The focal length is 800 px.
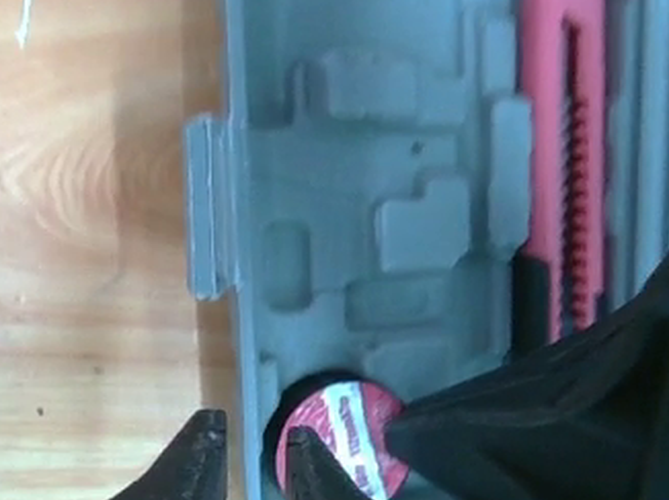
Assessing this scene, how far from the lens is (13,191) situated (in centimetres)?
20.5

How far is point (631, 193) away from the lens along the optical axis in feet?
0.800

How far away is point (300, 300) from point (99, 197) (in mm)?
61

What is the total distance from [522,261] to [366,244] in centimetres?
4.8

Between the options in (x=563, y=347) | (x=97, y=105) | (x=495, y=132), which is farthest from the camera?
(x=495, y=132)

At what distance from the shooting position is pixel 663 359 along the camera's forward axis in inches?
5.25

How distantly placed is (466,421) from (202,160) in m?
0.090

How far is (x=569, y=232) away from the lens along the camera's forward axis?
242 millimetres

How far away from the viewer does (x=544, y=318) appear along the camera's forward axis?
23.6cm

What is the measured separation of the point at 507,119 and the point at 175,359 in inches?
4.49

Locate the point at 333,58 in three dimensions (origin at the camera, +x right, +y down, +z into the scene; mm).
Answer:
(-1, -49, 215)

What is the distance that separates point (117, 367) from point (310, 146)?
0.263 feet

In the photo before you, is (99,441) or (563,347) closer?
(563,347)

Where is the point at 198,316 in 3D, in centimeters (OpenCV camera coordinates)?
(-3.9, 1.9, 22.3)

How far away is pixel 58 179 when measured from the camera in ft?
0.685

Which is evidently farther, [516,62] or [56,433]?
[516,62]

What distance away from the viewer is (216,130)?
20.2 centimetres

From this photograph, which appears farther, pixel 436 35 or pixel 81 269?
pixel 436 35

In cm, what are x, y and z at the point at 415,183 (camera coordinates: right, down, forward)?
(2.2, -1.8, 22.6)

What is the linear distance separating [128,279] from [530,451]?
0.113 m

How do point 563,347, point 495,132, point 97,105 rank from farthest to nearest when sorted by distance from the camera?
point 495,132 > point 97,105 > point 563,347

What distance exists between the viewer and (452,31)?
235mm

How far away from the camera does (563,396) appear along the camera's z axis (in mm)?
164
